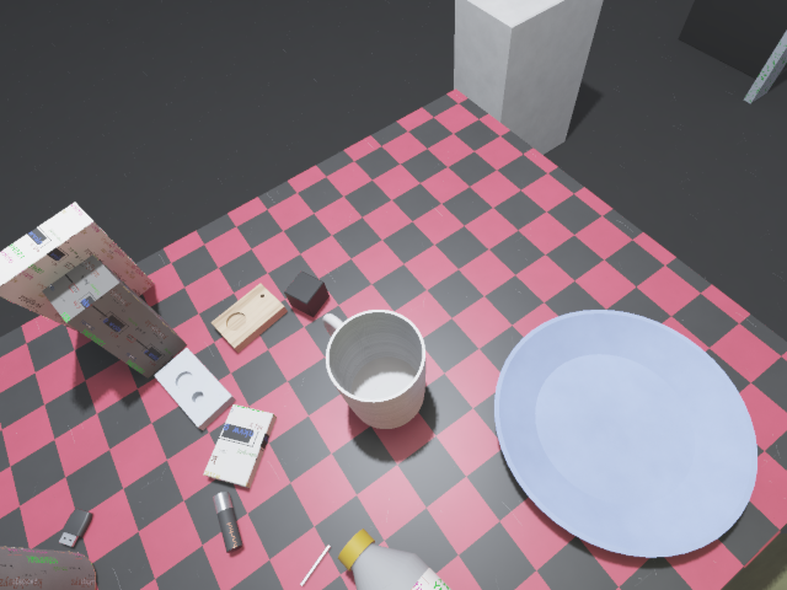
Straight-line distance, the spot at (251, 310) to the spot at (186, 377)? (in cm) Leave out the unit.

9.8

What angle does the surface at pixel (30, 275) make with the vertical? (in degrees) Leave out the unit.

21

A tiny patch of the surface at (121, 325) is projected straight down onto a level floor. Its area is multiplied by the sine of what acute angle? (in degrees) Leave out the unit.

0

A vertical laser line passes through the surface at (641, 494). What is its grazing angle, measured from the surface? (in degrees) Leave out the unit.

90

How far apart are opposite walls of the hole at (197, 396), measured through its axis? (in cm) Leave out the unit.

1.2

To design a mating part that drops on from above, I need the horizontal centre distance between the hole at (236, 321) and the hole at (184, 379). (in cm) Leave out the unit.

8.1

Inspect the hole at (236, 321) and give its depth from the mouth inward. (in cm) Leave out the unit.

0.4

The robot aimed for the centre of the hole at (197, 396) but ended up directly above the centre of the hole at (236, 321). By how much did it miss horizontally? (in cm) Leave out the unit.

9.0

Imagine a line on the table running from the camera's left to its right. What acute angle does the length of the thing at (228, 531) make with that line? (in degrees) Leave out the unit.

65

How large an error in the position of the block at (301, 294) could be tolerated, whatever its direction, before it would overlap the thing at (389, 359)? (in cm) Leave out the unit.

4.6

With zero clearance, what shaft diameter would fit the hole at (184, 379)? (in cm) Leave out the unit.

1.9

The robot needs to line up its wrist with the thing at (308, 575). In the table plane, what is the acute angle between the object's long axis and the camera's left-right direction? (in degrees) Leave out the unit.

53

